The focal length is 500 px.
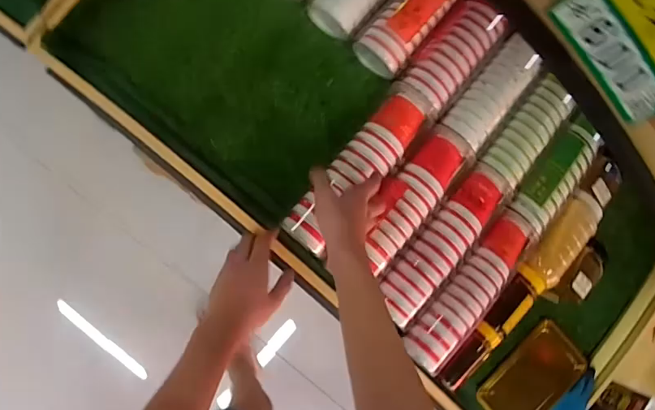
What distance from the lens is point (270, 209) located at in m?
0.754

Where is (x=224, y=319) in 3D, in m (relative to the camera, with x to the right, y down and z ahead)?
(-0.109, 0.123, 0.520)

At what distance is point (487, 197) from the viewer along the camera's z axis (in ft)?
2.512

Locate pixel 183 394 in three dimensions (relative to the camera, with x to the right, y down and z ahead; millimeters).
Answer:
(-136, 183, 445)

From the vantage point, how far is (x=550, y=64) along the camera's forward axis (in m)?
0.460

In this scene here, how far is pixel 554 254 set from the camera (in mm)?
791

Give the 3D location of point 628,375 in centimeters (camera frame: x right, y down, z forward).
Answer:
(80.1, 38.2, 106.3)

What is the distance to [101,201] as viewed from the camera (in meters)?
1.853

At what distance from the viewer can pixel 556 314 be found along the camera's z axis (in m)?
0.879

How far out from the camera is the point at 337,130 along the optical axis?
79.7 cm

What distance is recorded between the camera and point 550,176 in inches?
30.70

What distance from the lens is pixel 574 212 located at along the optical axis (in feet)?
2.610
